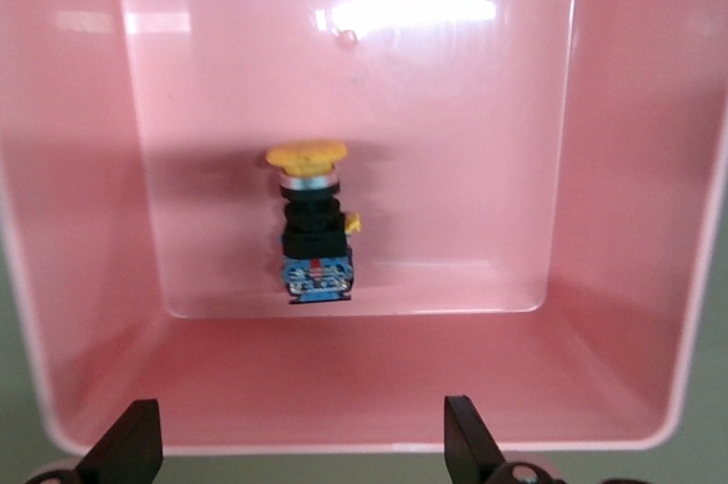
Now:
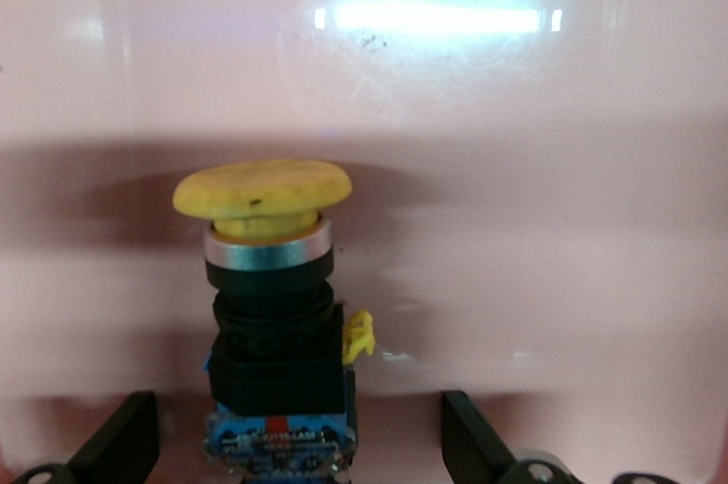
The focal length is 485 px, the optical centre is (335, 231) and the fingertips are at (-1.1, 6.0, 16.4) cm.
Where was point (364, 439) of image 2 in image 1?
[357, 279]
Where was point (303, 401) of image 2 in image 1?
[327, 251]
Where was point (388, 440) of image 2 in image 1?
[370, 282]
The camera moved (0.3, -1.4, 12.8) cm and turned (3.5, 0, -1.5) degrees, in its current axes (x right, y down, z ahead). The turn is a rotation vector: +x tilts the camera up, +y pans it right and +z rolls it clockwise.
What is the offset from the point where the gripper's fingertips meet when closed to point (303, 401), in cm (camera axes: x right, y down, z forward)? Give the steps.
Same point in image 1: (327, 251)
Lens distortion: small
Corrected for the turn = (327, 251) rotated by (-3.5, 0, 1.5) degrees = (326, 281)
Shift in y = 281 - 401 = -120 px
Pixels from centre = 281 - 231 = 50 px
Depth = (focal length · move down - pixels from centre · move ahead) / shift = (485 · (-1.4) - 50 · 12.8) / (-120) = (-679 - 640) / (-120) = -1319 / (-120) = 11.0 cm
Right of the camera = (x - centre x) · depth / focal length = (303 - 335) · 11.0 / 485 = -0.7 cm
Down from the camera = (y - centre y) · depth / focal length = (401 - 231) · 11.0 / 485 = 3.9 cm
From the fingertips = (right, down, depth) - fingertips = (-0.7, 3.9, 11.0) - (-1.1, 6.0, 16.4) = (0.4, -2.1, -5.4) cm
Would closing now pinch that exact spot? no
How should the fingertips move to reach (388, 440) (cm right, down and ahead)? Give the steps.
Same point in image 1: (370, 282)
Lens distortion: small
Corrected for the turn = (370, 282) rotated by (-3.5, 0, 1.5) degrees = (369, 313)
Shift in y = 313 - 440 = -127 px
Pixels from centre = 313 - 231 = 82 px
Depth = (focal length · move down - pixels from centre · move ahead) / shift = (485 · (-1.4) - 82 · 12.8) / (-127) = (-679 - 1049.6) / (-127) = -1728.6 / (-127) = 13.6 cm
Right of the camera = (x - centre x) · depth / focal length = (388 - 335) · 13.6 / 485 = 1.5 cm
Down from the camera = (y - centre y) · depth / focal length = (440 - 231) · 13.6 / 485 = 5.9 cm
From the fingertips = (right, down, depth) - fingertips = (1.5, 5.9, 13.6) - (-1.1, 6.0, 16.4) = (2.6, -0.1, -2.8) cm
Would closing now pinch that exact spot? maybe
